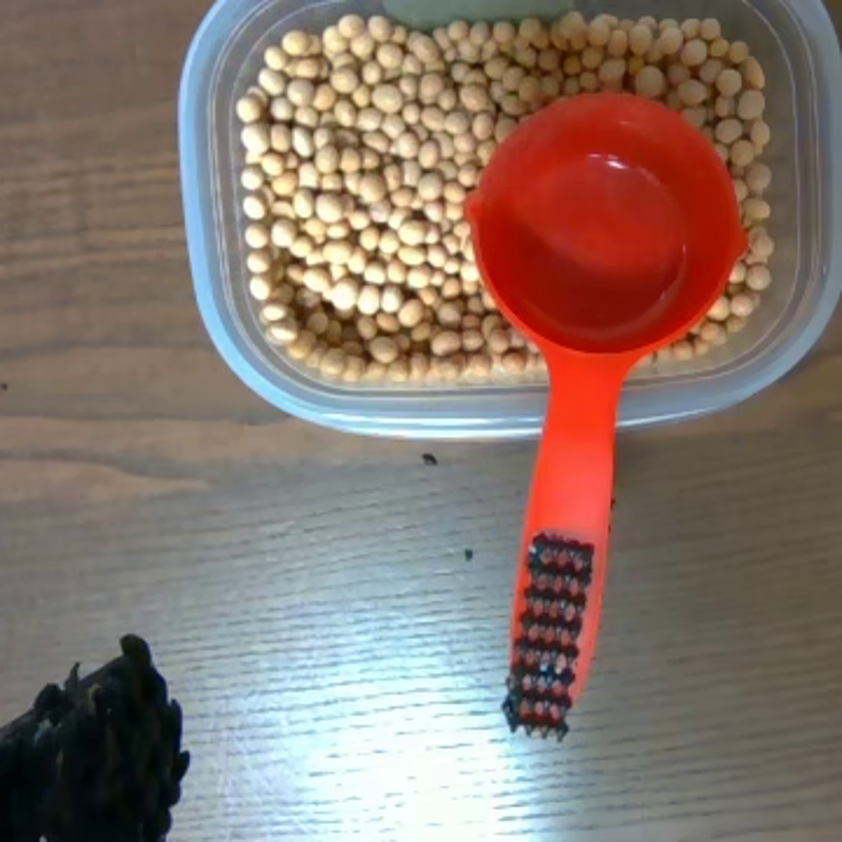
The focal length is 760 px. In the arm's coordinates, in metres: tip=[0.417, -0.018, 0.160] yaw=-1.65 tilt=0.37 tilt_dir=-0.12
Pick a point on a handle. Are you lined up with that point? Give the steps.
Handle: at (567, 515)
Spot straight below the gripper: (515, 538)
Error right in the image ~ 0.013 m
Error up in the image ~ 0.006 m
Image right, in the arm's axes = (cos(yaw), sin(yaw)) = (cos(-1.65), sin(-1.65)) = (-0.079, -0.997)
Image up, in the arm's axes = (-sin(yaw), cos(yaw)) = (0.997, -0.079)
Move = error right * image right + error up * image up = 0.013 * (-0.079, -0.997) + 0.006 * (0.997, -0.079) = (0.005, -0.013) m
Goal = tip + move = (0.417, -0.018) + (0.005, -0.013) = (0.422, -0.031) m
Length of the move = sqrt(0.005**2 + (-0.013)**2) = 0.014 m
Lined up (within 0.02 m)? 0.014 < 0.02, so yes
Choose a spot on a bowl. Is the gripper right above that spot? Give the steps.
Bowl: at (677, 389)
Spot straight below the gripper: (515, 538)
Error right in the image ~ 0.042 m
Error up in the image ~ 0.037 m
Image right, in the arm's axes = (cos(yaw), sin(yaw)) = (cos(-1.65), sin(-1.65)) = (-0.079, -0.997)
Image up, in the arm's axes = (-sin(yaw), cos(yaw)) = (0.997, -0.079)
Move = error right * image right + error up * image up = 0.042 * (-0.079, -0.997) + 0.037 * (0.997, -0.079) = (0.034, -0.045) m
Goal = tip + move = (0.417, -0.018) + (0.034, -0.045) = (0.451, -0.063) m
Length of the move = sqrt(0.034**2 + (-0.045)**2) = 0.056 m
Lined up (within 0.02 m)? 0.056 >= 0.02, so no
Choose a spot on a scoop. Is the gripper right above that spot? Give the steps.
Scoop: at (609, 242)
Spot straight below the gripper: (515, 538)
Error right in the image ~ 0.023 m
Error up in the image ~ 0.074 m
Image right, in the arm's axes = (cos(yaw), sin(yaw)) = (cos(-1.65), sin(-1.65)) = (-0.079, -0.997)
Image up, in the arm's axes = (-sin(yaw), cos(yaw)) = (0.997, -0.079)
Move = error right * image right + error up * image up = 0.023 * (-0.079, -0.997) + 0.074 * (0.997, -0.079) = (0.072, -0.029) m
Goal = tip + move = (0.417, -0.018) + (0.072, -0.029) = (0.489, -0.047) m
Length of the move = sqrt(0.072**2 + (-0.029)**2) = 0.078 m
Lined up (within 0.02 m)? 0.078 >= 0.02, so no
